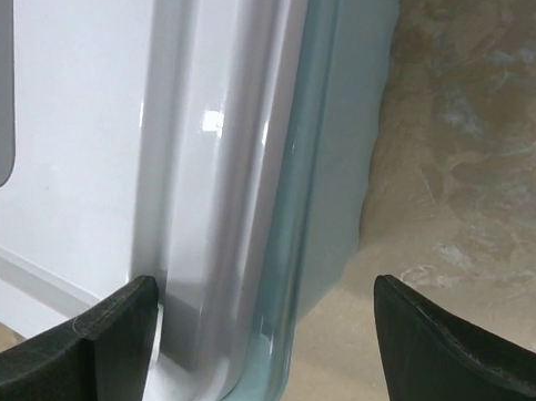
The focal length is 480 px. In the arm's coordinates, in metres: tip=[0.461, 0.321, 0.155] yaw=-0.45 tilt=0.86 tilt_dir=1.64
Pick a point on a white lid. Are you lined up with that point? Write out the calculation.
White lid: at (119, 61)
Going straight down, the gripper lands at: (265, 284)
Gap right in the image ≈ -0.036 m
Gap up in the image ≈ 0.065 m
Image right, in the arm's axes = (cos(yaw), sin(yaw)) = (cos(-0.45), sin(-0.45)) = (0.900, -0.435)
Image up, in the arm's axes = (-sin(yaw), cos(yaw)) = (0.435, 0.900)
Move = gap right × image right + gap up × image up = -0.036 × (0.900, -0.435) + 0.065 × (0.435, 0.900) = (-0.004, 0.074) m
New position = tip + move = (0.461, 0.321) + (-0.004, 0.074) = (0.457, 0.395) m
Length of the move = √((-0.004)² + 0.074²) = 0.074 m
Lined up (within 0.02 m)? 0.074 ≥ 0.02, so no
